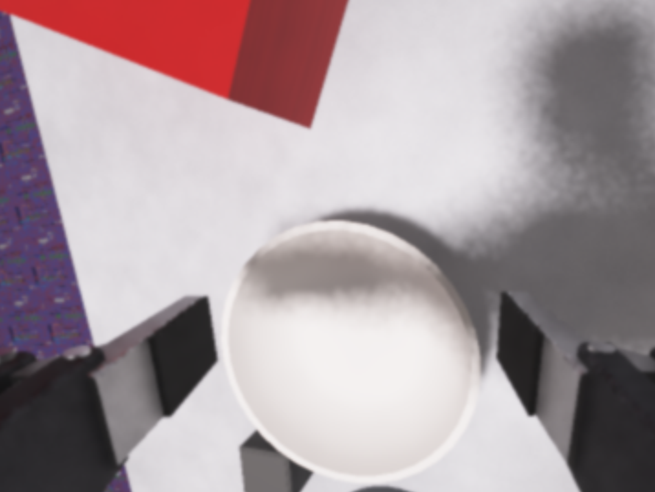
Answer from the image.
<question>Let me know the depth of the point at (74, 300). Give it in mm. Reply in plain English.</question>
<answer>The distance between the lens and the point at (74, 300) is 1406 mm.</answer>
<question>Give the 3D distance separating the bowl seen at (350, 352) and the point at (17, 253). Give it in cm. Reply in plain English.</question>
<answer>The distance of the bowl seen at (350, 352) from the point at (17, 253) is about 164.9 cm.</answer>
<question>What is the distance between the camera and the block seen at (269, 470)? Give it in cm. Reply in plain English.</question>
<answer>The block seen at (269, 470) is at a depth of 18.1 cm.</answer>
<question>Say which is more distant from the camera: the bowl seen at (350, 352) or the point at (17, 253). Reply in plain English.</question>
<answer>When the bowl seen at (350, 352) and the point at (17, 253) are compared by camera distance, the farther is the point at (17, 253).</answer>
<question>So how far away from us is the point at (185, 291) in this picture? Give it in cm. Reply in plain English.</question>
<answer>The distance from the camera to the point at (185, 291) is 22.1 cm.</answer>
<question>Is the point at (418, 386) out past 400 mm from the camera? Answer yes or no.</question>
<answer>No</answer>
